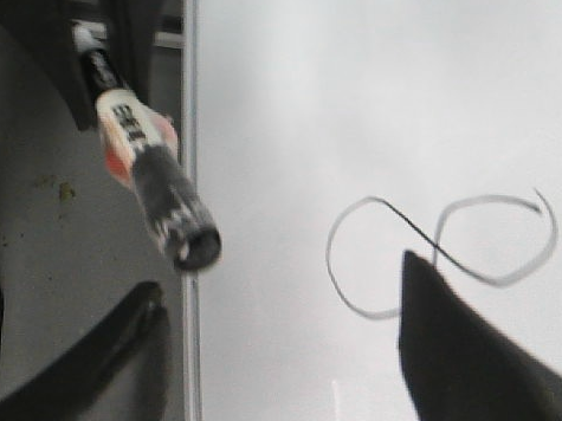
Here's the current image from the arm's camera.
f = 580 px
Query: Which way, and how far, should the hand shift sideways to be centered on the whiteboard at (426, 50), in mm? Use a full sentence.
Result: The left-right offset of the whiteboard at (426, 50) with respect to the end effector is 96 mm right.
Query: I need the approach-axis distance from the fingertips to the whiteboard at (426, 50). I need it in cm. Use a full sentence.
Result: In the gripper's forward direction, the gap from the tips to the whiteboard at (426, 50) measures 30.0 cm.
